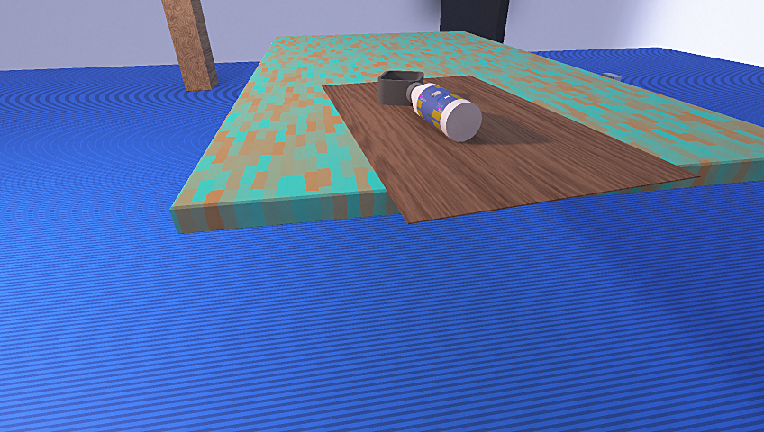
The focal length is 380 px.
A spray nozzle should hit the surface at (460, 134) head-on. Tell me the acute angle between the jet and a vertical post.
90°

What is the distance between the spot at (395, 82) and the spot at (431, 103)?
12 centimeters

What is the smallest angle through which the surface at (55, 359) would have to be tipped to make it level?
0°

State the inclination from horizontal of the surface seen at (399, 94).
90°

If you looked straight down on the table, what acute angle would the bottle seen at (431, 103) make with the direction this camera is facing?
18°

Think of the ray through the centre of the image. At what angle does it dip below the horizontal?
32°

